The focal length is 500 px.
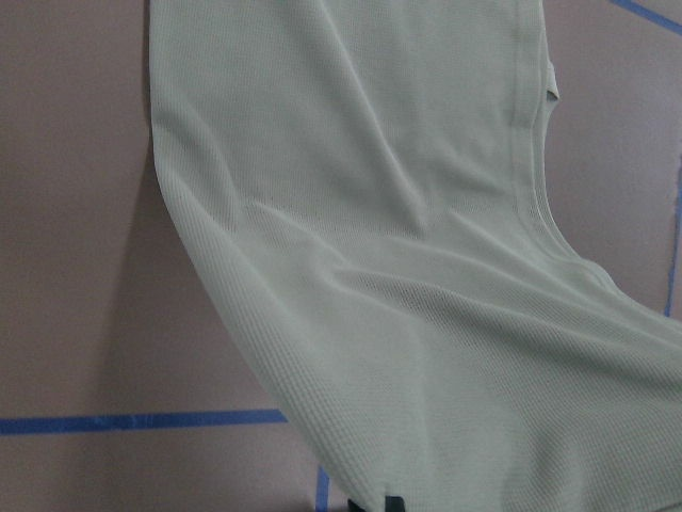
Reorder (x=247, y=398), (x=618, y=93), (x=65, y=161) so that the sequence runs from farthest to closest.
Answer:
(x=618, y=93), (x=247, y=398), (x=65, y=161)

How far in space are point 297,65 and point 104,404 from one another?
0.254 m

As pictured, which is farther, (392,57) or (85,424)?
(392,57)

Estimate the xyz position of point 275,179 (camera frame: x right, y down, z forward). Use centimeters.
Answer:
(-4.5, -5.4, 34.0)

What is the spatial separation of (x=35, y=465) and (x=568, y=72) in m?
0.505

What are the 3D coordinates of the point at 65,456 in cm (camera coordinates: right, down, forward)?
(-16.7, 11.9, 29.9)

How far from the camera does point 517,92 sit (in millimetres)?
416

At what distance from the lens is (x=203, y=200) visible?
31.8 centimetres

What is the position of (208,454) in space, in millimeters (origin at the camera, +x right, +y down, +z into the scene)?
(-90, 132, 333)

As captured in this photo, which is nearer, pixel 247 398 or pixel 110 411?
pixel 110 411

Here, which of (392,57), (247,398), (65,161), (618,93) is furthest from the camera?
(618,93)

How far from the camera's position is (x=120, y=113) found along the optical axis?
0.304 metres

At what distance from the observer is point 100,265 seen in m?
0.303

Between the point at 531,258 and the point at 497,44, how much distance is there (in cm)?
18.1

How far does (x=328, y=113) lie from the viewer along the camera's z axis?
35.1cm

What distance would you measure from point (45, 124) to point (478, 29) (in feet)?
1.060

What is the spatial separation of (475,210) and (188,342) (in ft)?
0.802

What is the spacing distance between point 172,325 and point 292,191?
0.394 ft

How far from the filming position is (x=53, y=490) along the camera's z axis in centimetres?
29.7

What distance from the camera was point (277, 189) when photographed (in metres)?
0.341

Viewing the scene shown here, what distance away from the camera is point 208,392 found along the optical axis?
0.332 m

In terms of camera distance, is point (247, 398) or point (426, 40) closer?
point (247, 398)

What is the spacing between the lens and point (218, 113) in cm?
32.2
